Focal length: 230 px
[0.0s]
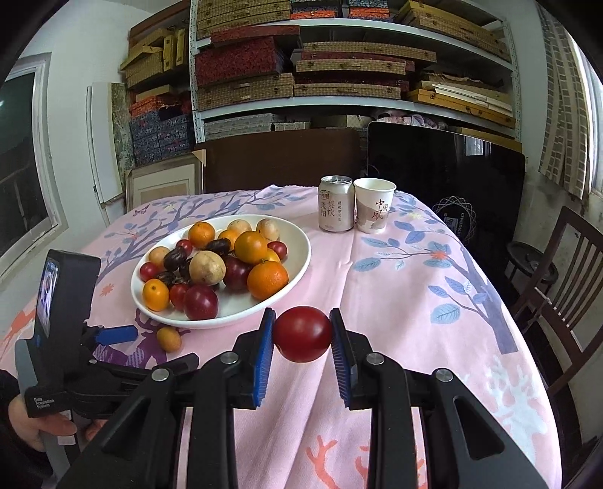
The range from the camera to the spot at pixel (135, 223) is 51.4 centimetres.
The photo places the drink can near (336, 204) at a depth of 37.7 centimetres.
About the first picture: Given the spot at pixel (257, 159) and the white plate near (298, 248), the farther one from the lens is the spot at pixel (257, 159).
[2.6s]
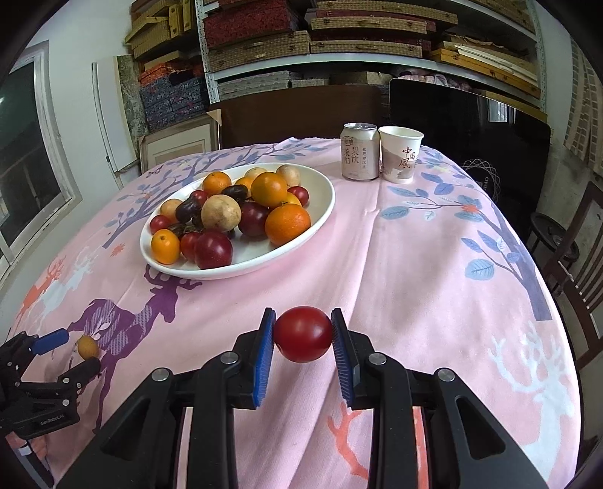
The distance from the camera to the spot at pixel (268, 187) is 22.3 centimetres.
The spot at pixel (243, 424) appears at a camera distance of 12.1 centimetres.
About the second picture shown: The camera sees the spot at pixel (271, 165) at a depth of 36.6 centimetres.
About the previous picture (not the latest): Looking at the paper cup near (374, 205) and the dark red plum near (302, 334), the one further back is the paper cup.
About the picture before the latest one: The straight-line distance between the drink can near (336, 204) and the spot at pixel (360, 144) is 83.4 centimetres.
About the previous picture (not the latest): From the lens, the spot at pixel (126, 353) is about 19.3 centimetres away.
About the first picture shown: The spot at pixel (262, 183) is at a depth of 116.9 centimetres.
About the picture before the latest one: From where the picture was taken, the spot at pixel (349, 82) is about 92.7 centimetres away.
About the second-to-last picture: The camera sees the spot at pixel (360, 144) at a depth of 102.9 centimetres.
